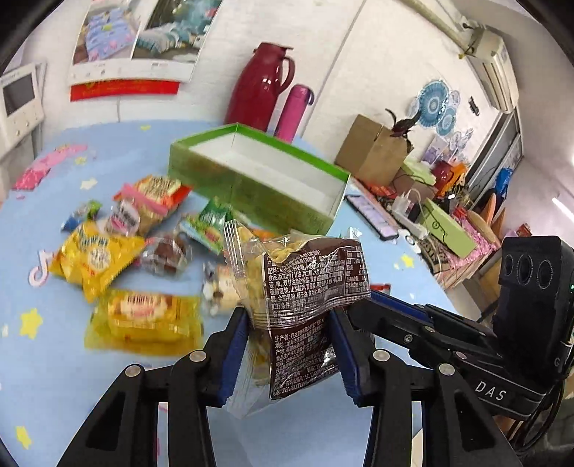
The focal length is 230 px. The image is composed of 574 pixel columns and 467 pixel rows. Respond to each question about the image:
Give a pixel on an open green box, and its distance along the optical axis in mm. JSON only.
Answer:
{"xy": [251, 187], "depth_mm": 303}

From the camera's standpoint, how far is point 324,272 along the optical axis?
122mm

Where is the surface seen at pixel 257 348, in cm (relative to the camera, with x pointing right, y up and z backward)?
(-1.6, -5.9, -10.6)

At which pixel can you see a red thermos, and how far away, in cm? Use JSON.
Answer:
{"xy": [264, 87], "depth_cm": 53.0}

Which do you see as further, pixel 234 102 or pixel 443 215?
pixel 443 215

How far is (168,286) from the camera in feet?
0.704

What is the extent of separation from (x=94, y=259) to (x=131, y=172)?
24.9cm

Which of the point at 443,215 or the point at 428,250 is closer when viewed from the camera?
the point at 428,250

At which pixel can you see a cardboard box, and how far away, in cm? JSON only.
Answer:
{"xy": [373, 153], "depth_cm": 82.6}

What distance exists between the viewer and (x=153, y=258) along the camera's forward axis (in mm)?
200

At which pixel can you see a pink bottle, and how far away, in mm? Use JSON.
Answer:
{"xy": [296, 109], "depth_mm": 601}

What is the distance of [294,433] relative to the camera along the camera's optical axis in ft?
0.474

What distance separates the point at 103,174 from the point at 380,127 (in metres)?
0.874

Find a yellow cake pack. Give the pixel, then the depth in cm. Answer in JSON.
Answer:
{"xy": [144, 320], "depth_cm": 14.7}

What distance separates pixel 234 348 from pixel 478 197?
3.146 meters

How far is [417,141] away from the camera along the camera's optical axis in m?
1.081

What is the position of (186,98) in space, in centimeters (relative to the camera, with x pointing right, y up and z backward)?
(-30.5, 42.2, -56.0)

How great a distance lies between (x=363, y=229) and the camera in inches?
17.46

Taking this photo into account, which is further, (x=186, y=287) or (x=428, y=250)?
(x=428, y=250)

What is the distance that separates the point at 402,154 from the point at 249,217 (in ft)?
2.823

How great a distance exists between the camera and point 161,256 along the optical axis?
0.204 m

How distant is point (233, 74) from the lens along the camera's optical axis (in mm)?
565
